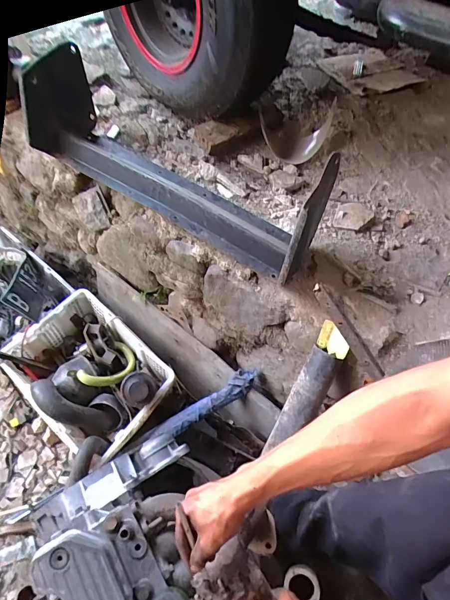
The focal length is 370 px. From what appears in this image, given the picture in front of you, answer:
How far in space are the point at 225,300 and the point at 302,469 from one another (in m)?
0.636

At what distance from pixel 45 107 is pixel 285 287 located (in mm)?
930

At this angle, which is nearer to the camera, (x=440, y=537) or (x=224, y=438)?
(x=440, y=537)

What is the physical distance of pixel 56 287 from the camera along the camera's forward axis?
1.348m

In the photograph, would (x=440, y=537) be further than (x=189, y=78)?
No

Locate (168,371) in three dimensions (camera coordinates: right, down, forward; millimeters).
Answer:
(-174, 219, 1139)

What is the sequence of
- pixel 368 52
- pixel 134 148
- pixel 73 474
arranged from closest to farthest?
1. pixel 73 474
2. pixel 134 148
3. pixel 368 52

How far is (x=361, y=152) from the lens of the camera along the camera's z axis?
4.229 feet

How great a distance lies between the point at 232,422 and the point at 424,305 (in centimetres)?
71.6

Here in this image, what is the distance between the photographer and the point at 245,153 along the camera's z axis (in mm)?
1276

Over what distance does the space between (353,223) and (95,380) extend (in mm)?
884

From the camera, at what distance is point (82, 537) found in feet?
1.794

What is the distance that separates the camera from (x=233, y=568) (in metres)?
0.508

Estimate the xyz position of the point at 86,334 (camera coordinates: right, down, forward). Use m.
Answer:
(-0.454, 0.113, 1.208)

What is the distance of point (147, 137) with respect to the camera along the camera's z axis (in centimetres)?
126.7

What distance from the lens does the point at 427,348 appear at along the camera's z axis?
1.944 feet

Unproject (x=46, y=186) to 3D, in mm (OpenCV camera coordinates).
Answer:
(-605, -382, 1251)

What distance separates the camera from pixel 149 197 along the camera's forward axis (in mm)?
1048

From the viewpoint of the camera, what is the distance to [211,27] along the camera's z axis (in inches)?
39.51

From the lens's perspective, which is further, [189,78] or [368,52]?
[368,52]

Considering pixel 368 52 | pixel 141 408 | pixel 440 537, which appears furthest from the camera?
pixel 368 52

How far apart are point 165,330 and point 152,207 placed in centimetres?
39.1

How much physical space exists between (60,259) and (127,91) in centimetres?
71.6
